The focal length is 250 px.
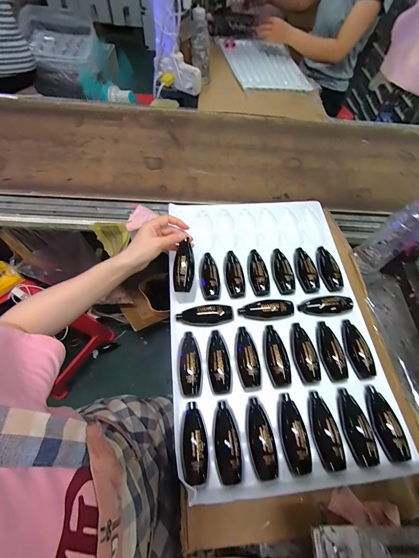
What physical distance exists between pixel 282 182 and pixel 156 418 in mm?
726

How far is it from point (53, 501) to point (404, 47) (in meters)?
0.660

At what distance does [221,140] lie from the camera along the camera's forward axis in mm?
844

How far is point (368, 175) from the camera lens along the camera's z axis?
2.638 ft

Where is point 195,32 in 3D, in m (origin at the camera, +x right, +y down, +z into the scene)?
(-0.046, -0.821, 0.821)

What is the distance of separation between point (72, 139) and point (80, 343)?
914mm

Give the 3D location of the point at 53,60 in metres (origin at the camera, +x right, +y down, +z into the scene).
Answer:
(-1.010, -1.415, 1.601)

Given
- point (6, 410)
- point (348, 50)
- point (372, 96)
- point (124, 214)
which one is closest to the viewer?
point (6, 410)

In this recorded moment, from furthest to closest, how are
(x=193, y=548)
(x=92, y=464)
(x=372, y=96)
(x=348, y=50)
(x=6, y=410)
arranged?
1. (x=372, y=96)
2. (x=348, y=50)
3. (x=193, y=548)
4. (x=92, y=464)
5. (x=6, y=410)

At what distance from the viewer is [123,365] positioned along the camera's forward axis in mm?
1256

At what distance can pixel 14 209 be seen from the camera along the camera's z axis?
25.74 inches

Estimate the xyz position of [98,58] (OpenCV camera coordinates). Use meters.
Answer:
(-0.742, -1.473, 1.650)

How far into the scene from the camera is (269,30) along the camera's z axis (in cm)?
103.8

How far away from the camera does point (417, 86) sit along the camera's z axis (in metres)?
0.347

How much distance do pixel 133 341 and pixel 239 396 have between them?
100.3 cm

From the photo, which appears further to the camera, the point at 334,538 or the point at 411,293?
the point at 411,293

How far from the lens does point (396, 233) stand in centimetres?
46.7

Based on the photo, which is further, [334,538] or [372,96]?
[372,96]

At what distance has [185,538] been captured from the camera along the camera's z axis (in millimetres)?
339

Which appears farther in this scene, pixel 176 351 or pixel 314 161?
pixel 314 161

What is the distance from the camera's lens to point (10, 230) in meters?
0.697

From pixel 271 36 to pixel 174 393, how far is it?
1430 mm

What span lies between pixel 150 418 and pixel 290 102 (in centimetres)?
115.2
